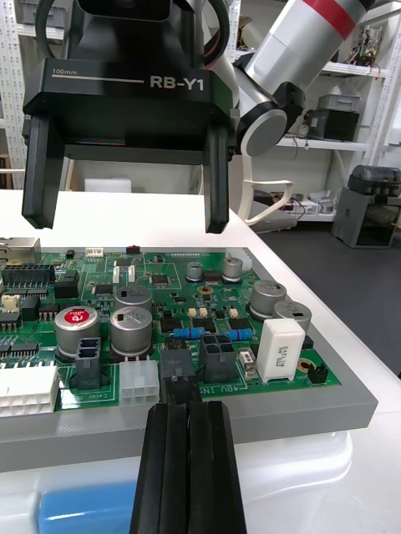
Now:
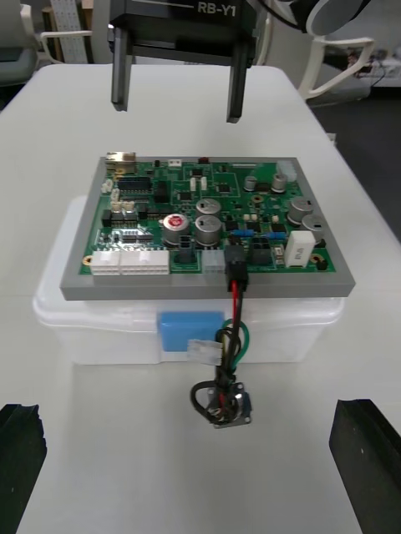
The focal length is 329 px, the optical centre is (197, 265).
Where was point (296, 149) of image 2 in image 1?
hidden
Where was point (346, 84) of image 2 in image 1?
[276, 215]
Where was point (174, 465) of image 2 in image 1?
out of view
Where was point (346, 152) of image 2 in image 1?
hidden
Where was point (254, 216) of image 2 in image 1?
[203, 311]
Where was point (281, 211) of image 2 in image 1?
[239, 303]
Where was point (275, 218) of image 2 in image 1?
[233, 311]
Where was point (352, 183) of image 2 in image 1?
[304, 290]
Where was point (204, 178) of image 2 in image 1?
[132, 267]
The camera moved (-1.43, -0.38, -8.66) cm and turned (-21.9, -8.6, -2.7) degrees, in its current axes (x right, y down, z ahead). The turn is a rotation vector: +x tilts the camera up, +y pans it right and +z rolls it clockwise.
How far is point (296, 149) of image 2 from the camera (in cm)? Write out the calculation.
Same point in image 1: hidden, so can't triangulate
Depth: about 65.5 cm
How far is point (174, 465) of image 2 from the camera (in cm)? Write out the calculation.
Same point in image 1: out of view, so can't triangulate
Depth: about 27.6 cm
